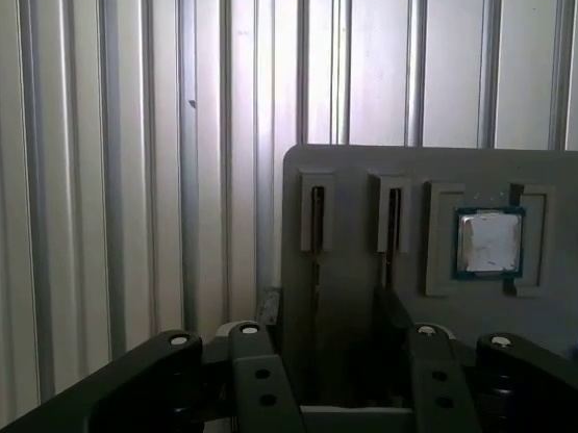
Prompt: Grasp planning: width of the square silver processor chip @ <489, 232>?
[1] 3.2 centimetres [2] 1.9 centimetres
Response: [1] 3.2 centimetres

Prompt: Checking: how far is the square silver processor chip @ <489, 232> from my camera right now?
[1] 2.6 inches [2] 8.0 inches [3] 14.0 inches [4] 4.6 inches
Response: [2] 8.0 inches

